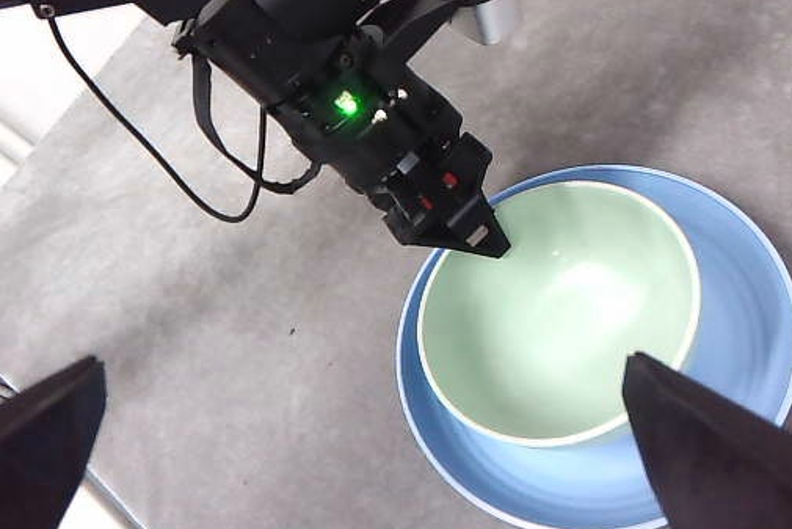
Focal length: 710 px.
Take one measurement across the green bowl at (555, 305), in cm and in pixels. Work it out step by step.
Physical size: about 13.6 cm
Edge pixels: (457, 416), (662, 211)
Size in pixels = sqrt((662 - 457)^2 + (416 - 211)^2) = 290 px
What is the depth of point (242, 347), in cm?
48.9
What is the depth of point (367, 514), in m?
0.383
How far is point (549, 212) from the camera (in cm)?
37.8
